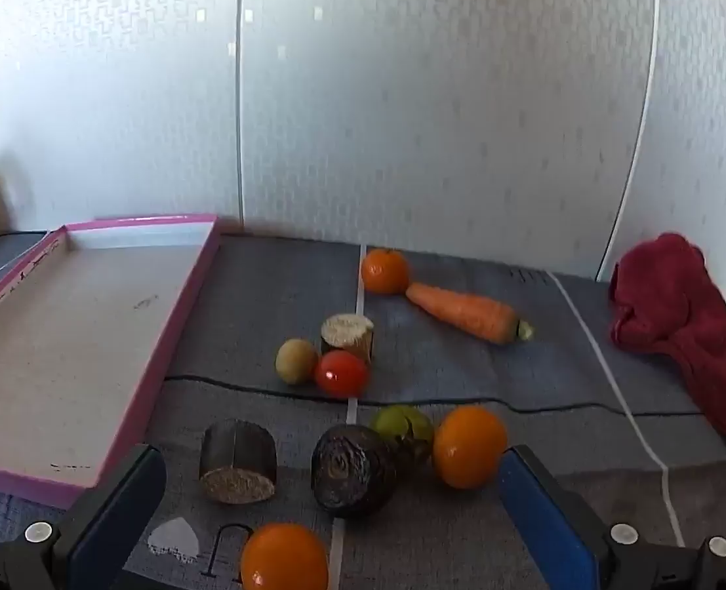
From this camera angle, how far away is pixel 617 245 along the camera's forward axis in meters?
0.382

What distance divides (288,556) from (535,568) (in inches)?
4.47

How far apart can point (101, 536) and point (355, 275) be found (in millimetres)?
300

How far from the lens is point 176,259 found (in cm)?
34.6

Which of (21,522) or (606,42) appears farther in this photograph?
(606,42)

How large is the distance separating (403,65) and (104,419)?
0.348 meters

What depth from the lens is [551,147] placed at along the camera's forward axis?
13.28 inches

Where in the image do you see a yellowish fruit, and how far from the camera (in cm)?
[297, 360], 22.3 cm

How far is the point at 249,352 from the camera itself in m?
0.251

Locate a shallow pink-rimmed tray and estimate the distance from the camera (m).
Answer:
[66, 339], 0.238 m

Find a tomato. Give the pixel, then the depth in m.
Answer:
(341, 373), 0.219 m

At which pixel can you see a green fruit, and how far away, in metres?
[400, 422], 0.177 metres

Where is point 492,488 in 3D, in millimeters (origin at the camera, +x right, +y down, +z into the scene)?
(67, 96, 179)

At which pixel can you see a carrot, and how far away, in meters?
[467, 313], 0.281 meters

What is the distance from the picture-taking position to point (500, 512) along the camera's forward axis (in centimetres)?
16.7

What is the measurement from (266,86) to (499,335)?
28.6 cm

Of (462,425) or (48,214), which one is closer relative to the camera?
(462,425)

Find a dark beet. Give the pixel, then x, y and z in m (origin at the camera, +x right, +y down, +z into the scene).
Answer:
(353,470), at (-0.003, 0.072, 0.156)

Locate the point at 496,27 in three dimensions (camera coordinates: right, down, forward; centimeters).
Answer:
(12.1, -23.6, 28.3)

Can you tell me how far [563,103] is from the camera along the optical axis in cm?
31.3

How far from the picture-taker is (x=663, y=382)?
0.849ft

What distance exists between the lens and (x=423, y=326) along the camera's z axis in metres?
0.291

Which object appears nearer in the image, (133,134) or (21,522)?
(21,522)
